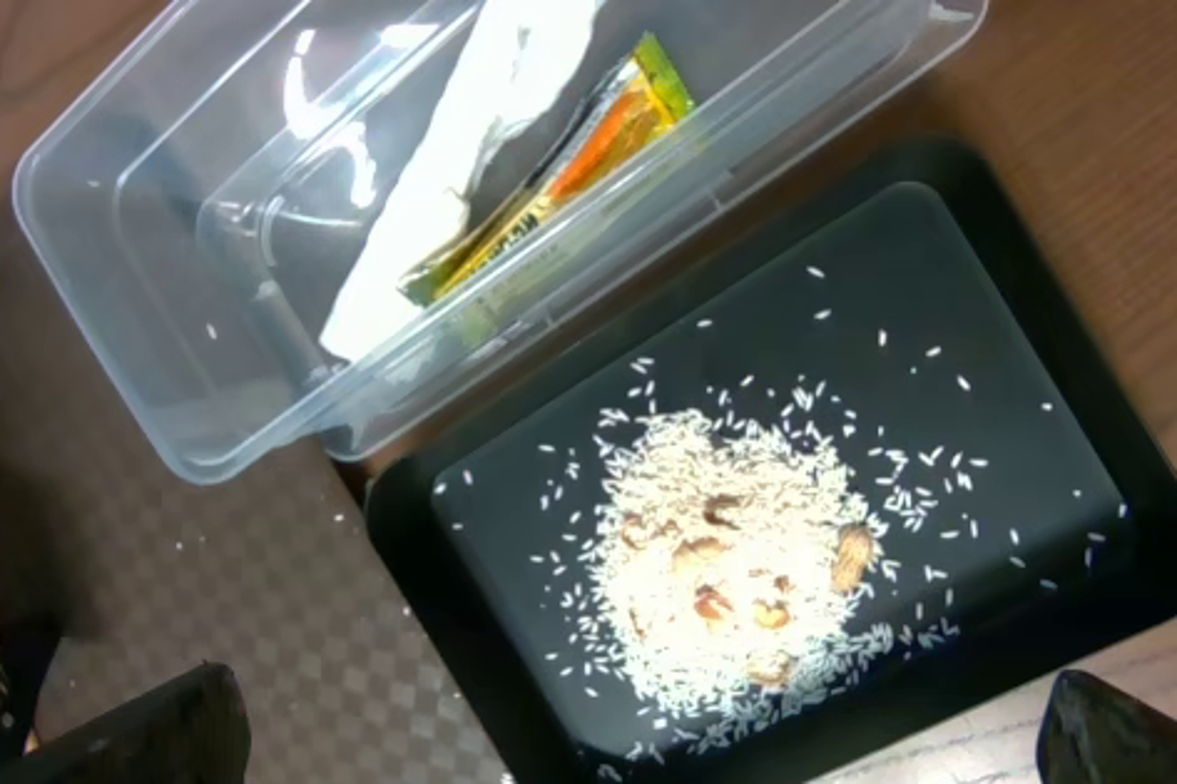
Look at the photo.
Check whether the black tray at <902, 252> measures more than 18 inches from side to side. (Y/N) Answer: N.
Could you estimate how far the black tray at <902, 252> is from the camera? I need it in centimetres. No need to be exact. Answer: Roughly 31 centimetres.
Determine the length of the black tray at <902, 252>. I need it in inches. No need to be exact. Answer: Roughly 11 inches.
